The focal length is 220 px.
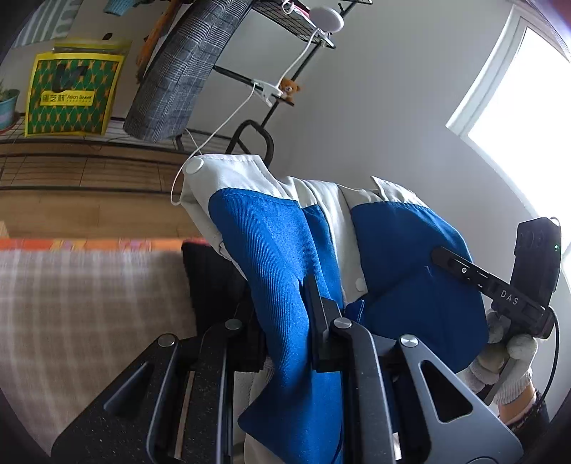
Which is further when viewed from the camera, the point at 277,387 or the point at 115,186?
the point at 115,186

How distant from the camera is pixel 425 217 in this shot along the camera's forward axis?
0.195 m

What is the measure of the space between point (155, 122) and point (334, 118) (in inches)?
35.02

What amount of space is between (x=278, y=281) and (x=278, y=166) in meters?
1.287

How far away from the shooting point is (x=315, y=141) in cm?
112.0

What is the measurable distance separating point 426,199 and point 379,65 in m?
0.715

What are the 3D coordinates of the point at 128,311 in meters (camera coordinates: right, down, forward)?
(-0.183, 0.100, 0.189)

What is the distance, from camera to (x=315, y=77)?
3.587 ft

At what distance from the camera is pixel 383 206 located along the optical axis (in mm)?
210

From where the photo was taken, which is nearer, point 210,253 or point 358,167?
point 210,253

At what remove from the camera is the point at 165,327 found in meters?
0.207

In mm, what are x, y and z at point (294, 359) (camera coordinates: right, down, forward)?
(3, 48, 68)

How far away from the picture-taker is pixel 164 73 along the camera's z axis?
13.52 inches

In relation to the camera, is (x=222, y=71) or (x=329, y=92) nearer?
(x=222, y=71)

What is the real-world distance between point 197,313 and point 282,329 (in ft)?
0.603

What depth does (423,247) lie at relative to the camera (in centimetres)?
18.4

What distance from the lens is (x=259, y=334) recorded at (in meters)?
0.077

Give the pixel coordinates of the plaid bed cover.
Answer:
(82, 299)
